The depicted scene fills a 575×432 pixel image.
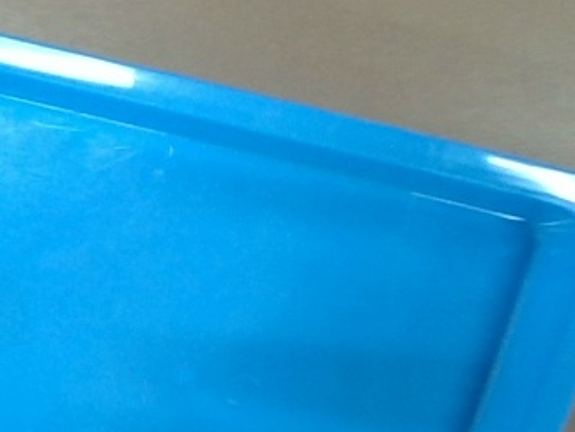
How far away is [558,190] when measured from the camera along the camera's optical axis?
290mm

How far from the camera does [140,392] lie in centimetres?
31.6

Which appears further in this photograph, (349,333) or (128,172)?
(349,333)

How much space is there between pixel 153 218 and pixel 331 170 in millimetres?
82

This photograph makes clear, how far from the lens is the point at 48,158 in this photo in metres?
0.296

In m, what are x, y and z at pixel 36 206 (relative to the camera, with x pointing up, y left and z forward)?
(0.005, 0.113, 0.298)

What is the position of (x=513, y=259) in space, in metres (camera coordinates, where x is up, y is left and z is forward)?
(-0.021, -0.101, 0.326)

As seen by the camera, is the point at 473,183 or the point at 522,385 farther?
the point at 522,385

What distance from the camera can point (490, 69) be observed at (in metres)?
0.314

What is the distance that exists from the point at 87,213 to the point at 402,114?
0.476 feet

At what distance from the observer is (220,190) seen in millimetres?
306

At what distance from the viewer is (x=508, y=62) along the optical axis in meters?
0.315

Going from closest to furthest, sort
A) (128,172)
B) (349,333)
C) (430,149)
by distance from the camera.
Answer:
(430,149) < (128,172) < (349,333)

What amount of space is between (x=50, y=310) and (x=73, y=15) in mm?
131

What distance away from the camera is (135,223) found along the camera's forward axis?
11.97 inches

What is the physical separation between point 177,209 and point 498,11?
0.159 meters

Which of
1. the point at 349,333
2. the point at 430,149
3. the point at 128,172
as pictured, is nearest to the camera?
the point at 430,149

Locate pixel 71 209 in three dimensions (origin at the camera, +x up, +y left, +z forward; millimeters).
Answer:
(3, 97, 300)

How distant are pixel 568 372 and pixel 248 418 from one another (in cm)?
14.3

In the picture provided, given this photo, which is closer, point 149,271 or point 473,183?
point 473,183

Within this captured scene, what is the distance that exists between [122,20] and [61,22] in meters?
0.026

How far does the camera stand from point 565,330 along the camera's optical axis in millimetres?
306

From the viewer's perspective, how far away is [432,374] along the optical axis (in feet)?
1.086
